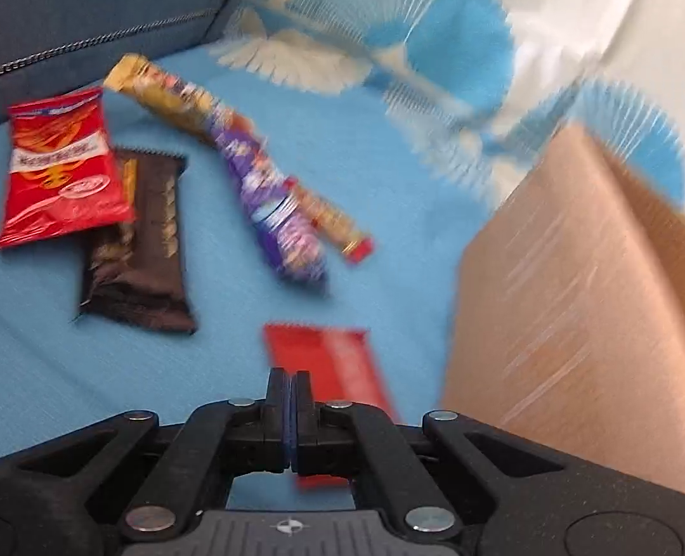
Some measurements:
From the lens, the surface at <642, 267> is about 13.5 cm away.
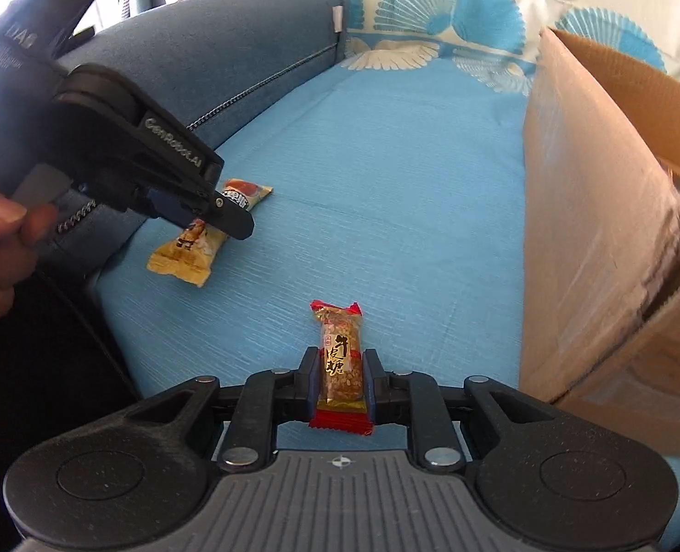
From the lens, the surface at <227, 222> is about 18.5 cm away.
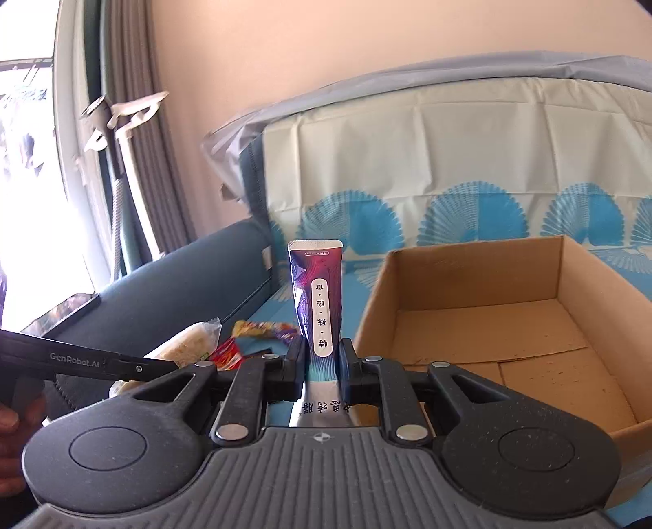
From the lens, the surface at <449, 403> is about 6.7 cm away.
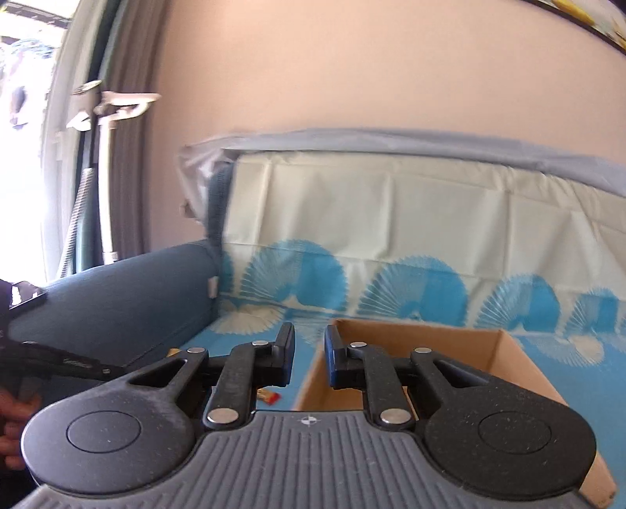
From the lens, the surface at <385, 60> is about 74.0 cm away.
